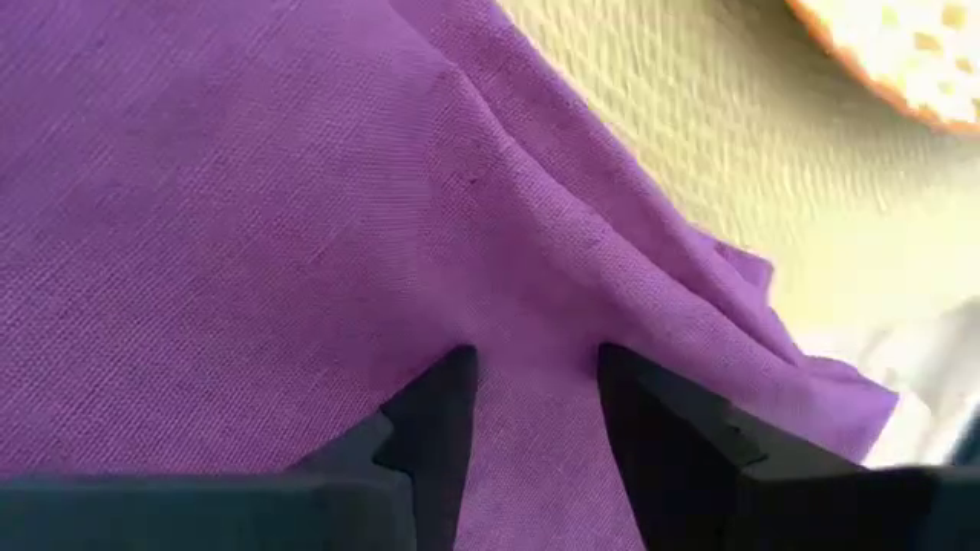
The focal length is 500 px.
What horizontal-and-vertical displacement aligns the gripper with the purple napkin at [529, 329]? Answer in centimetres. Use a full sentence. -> Aiming the tool tip at the purple napkin at [529, 329] without moving forward requires 0.2 cm to the left and 0.6 cm up.
